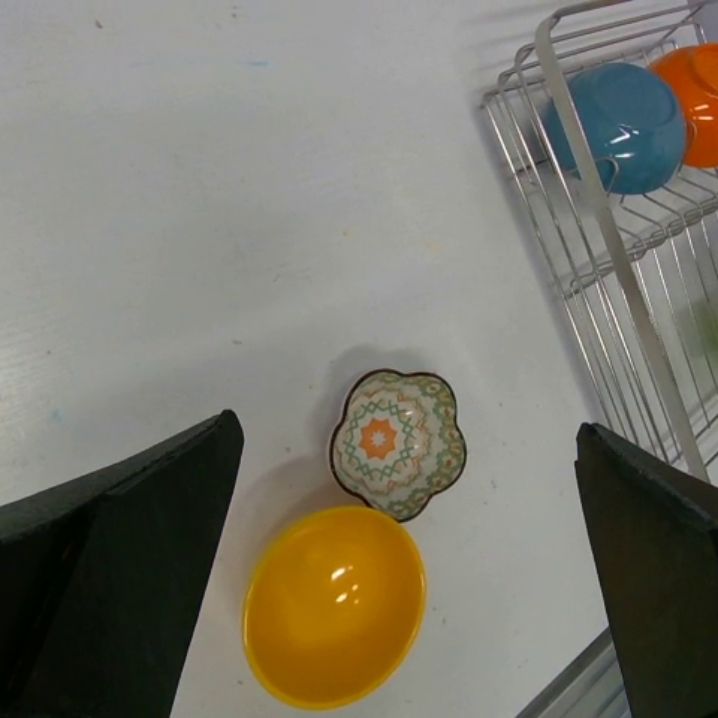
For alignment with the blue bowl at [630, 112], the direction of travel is right.
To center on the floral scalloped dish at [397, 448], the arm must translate left.
